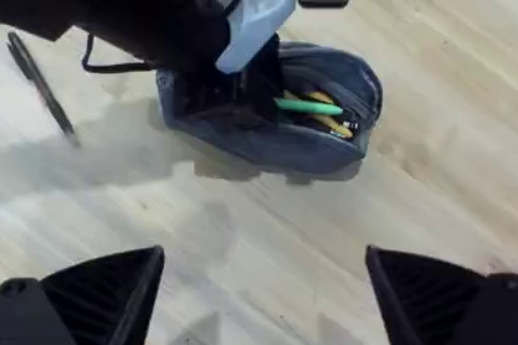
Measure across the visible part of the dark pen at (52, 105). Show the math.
Real size ~ 14.6 cm
Opposite edges: (8, 34), (78, 146)
Apparent size = sqrt((78 - 8)**2 + (146 - 34)**2) = 132 px
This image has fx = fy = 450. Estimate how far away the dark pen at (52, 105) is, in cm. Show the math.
Depth = focal length * real size / apparent size = 450 * 14.6 / 132 = 49.8 cm
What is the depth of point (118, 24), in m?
0.268
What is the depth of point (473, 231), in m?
0.512
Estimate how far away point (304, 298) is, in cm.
47.3
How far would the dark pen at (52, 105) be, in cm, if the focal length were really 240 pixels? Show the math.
Depth = focal length * real size / apparent size = 240 * 14.6 / 132 = 26.5 cm
